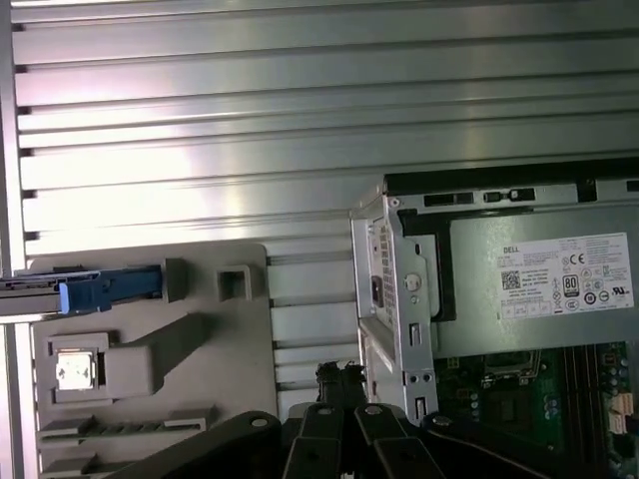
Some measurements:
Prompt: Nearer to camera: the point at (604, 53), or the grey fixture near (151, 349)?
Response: the grey fixture near (151, 349)

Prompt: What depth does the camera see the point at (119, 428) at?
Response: about 34.4 centimeters

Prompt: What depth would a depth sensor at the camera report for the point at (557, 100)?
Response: about 38.2 centimeters

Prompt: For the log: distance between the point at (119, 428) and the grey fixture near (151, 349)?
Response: about 17.3 centimeters

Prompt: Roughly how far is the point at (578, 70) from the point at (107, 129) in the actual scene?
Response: about 45.9 centimeters

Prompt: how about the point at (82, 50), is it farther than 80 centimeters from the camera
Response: no

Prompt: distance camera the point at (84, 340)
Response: about 34.8 centimeters

